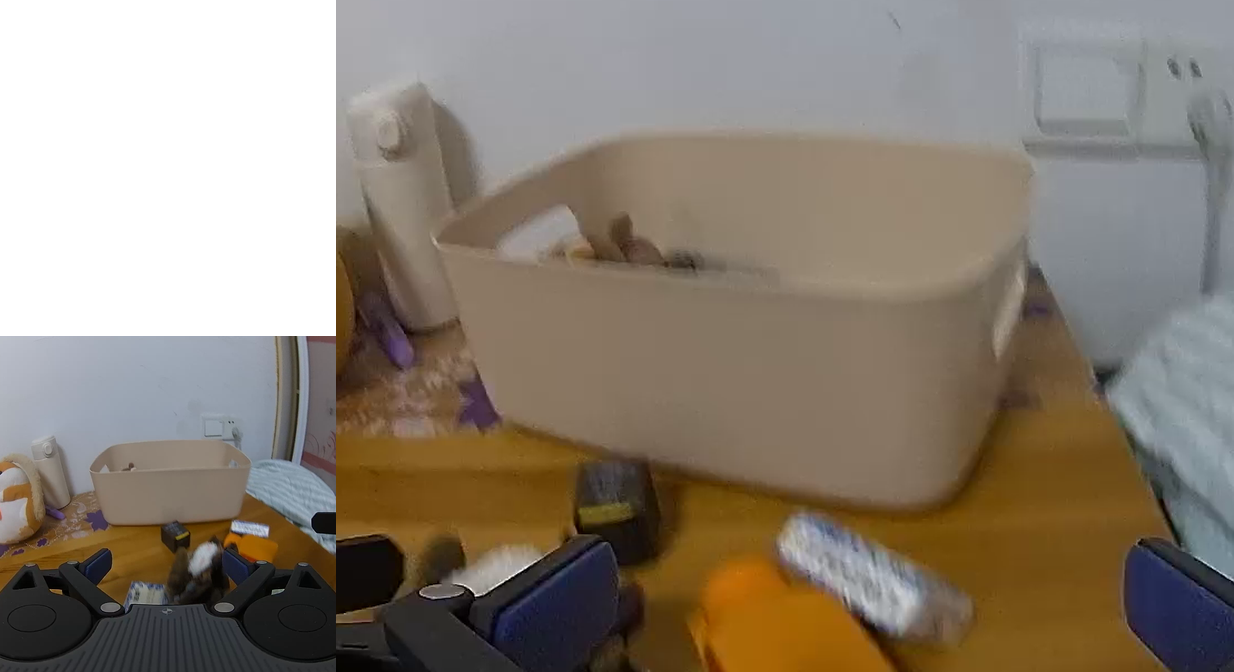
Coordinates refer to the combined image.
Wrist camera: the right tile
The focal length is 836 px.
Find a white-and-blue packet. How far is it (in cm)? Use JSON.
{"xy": [874, 574], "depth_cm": 28.5}
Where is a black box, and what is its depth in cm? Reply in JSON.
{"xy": [616, 497], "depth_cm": 34.1}
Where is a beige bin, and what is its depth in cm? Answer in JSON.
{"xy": [754, 352], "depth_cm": 33.3}
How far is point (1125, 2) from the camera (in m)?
0.529
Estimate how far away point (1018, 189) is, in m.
0.446
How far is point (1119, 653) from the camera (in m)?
0.299
